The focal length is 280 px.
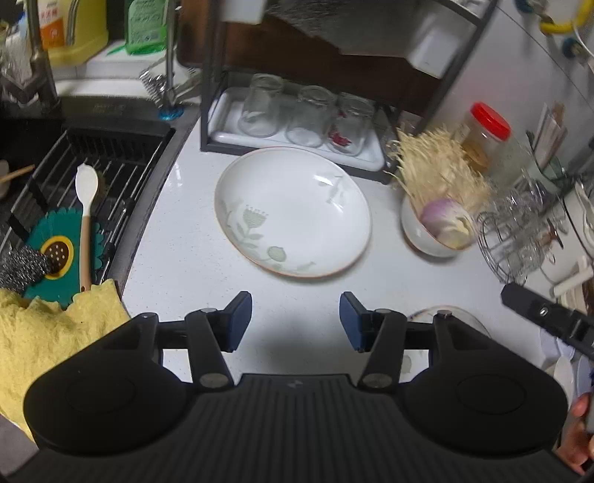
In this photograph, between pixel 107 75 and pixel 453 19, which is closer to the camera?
pixel 453 19

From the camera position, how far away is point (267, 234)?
318 millimetres

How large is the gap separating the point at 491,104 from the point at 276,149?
1.463ft

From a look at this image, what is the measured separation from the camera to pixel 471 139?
1.365 feet

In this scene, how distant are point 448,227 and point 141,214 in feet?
1.19

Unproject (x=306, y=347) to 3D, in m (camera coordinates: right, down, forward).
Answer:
(0.010, 0.115, 0.265)

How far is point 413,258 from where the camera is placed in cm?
36.2

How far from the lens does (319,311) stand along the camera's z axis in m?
0.29

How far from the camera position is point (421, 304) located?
32.5 cm

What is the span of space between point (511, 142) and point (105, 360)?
2.152ft

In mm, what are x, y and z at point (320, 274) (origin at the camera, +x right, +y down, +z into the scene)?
(24, 42, 283)

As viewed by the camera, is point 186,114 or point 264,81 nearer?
point 264,81

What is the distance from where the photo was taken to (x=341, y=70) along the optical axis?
34.3 centimetres

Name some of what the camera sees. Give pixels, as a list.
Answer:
- sink (74,178)
- yellow cloth (45,334)

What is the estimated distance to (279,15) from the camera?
0.23 m

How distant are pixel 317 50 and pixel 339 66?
0.125 feet

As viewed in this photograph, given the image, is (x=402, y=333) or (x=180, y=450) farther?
(x=402, y=333)

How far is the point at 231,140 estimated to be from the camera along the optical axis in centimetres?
36.5
